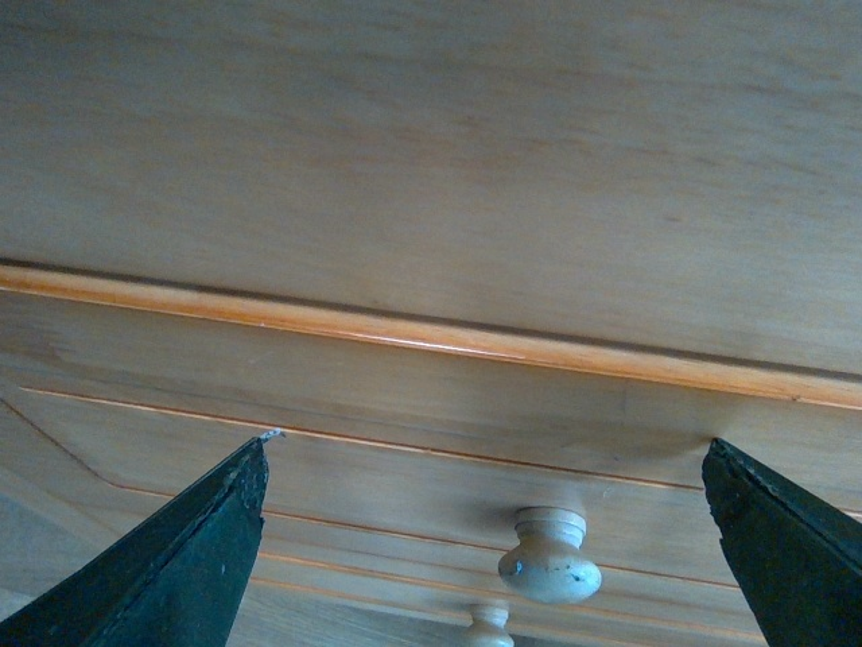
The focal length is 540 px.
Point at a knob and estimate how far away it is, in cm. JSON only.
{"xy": [548, 558], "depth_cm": 12.6}
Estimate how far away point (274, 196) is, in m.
0.067
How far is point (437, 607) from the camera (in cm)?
26.7
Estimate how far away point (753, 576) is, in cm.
8.5
